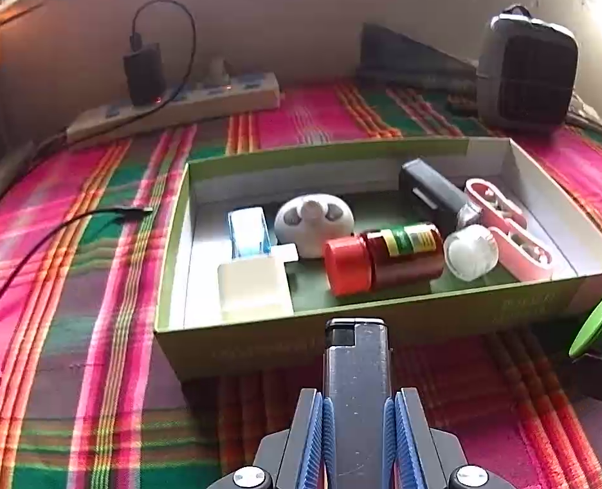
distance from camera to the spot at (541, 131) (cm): 38.9
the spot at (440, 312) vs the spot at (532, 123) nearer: spot at (440, 312)
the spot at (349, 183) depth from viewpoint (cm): 28.3
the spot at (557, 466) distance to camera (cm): 12.2
